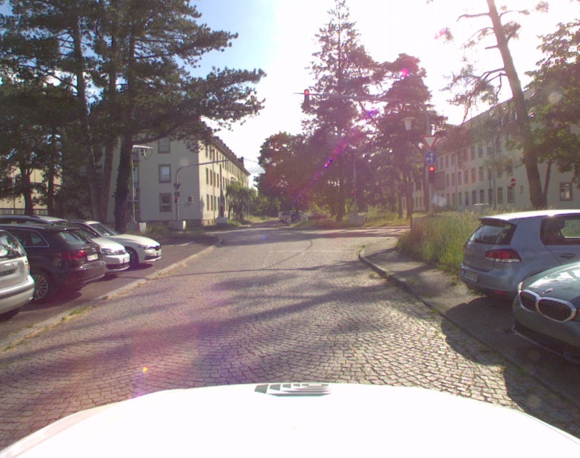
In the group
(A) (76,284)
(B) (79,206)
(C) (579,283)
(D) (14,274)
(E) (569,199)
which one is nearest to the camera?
(C) (579,283)

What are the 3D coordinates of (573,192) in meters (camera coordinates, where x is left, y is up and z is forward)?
(-33.93, 4.34, 54.62)

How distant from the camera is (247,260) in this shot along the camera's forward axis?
14.8 metres

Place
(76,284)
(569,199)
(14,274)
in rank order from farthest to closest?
(569,199)
(76,284)
(14,274)

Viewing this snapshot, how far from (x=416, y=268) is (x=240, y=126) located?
19.0 metres

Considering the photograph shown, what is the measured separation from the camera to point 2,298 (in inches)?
244

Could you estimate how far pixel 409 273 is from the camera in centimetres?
1027

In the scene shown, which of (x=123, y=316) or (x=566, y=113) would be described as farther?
(x=566, y=113)

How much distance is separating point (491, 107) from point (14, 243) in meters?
25.5

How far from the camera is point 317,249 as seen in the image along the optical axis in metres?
18.9

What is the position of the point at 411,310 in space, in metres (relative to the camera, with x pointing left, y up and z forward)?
(-1.95, -1.28, 7.37)

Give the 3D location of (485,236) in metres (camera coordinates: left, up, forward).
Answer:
(-3.07, -0.10, 7.18)

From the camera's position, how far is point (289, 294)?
8567 millimetres

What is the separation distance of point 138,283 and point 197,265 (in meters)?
3.16

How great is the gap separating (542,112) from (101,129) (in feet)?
95.6

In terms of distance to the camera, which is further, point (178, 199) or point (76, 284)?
point (178, 199)

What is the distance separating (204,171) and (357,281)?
49698 mm

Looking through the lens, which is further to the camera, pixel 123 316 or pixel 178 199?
pixel 178 199

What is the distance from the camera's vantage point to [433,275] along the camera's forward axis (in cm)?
980

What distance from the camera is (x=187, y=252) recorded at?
742 inches

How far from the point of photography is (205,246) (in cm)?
2205

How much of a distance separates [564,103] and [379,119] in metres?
15.4

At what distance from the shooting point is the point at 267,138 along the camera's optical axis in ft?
208
